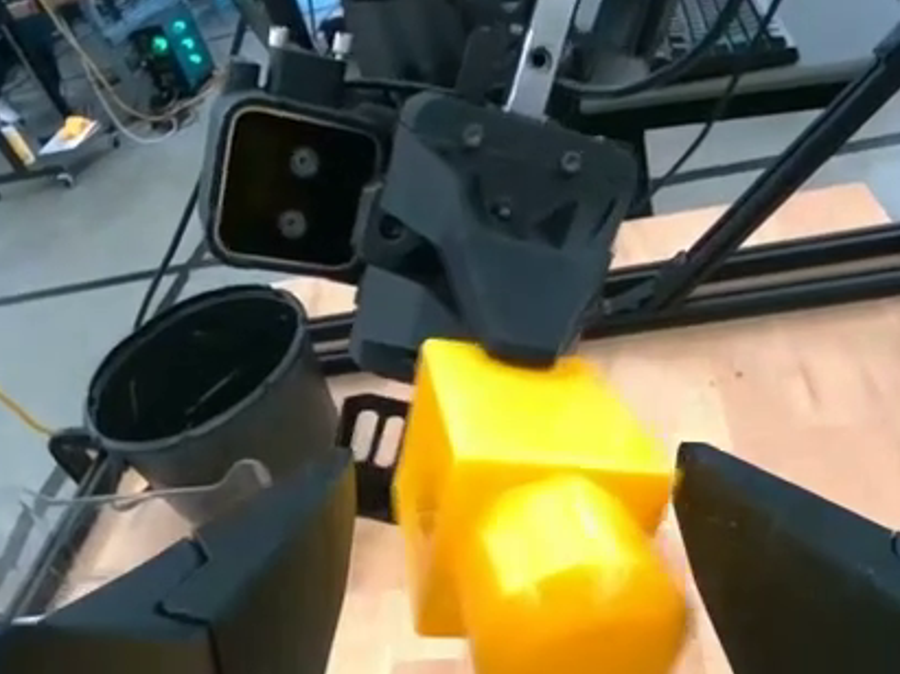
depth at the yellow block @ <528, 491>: 97 millimeters
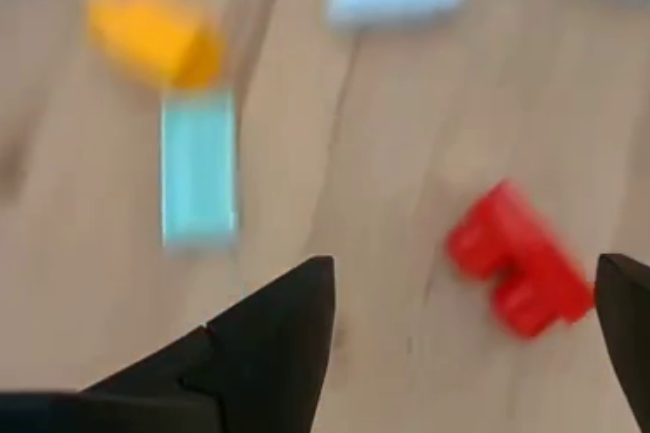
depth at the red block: 234 millimeters
